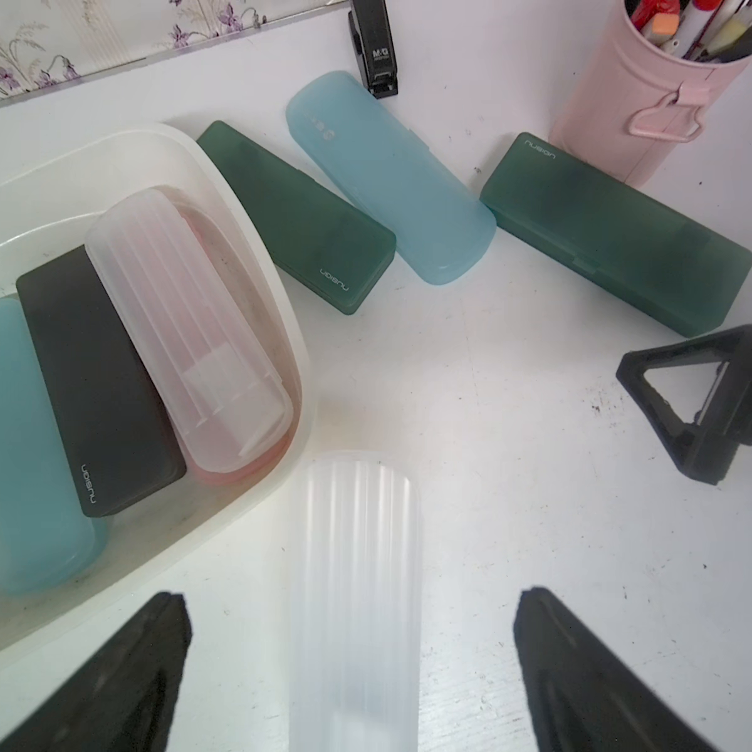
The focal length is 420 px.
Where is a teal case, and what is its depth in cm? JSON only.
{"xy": [677, 270], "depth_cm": 30.9}
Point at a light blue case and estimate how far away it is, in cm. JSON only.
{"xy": [371, 155], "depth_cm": 35.6}
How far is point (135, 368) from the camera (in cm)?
30.9
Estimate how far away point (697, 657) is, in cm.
27.2
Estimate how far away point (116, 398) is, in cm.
30.6
